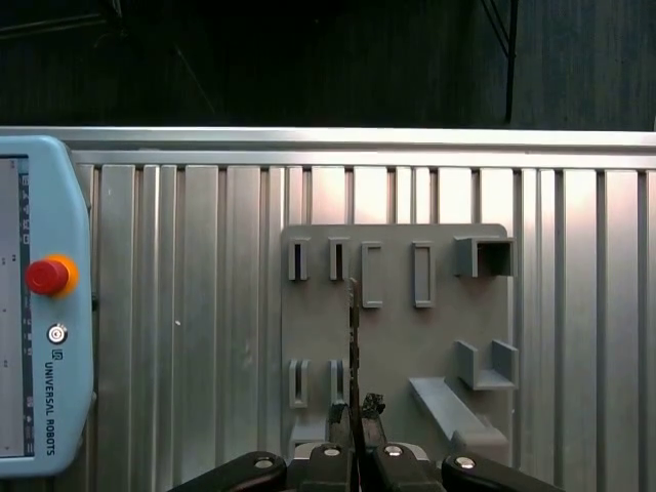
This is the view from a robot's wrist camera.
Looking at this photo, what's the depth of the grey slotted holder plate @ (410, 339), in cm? The depth is 36.9 centimeters.
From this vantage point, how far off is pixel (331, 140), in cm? Roughly 37.5 centimeters from the viewpoint.
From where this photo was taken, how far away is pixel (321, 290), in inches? Somewhere near 14.5 inches.
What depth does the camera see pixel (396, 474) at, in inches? Around 3.9 inches.
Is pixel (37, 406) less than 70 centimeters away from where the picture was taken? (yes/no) Yes.
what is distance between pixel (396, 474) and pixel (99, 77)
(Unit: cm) The distance is about 139.1 centimeters.
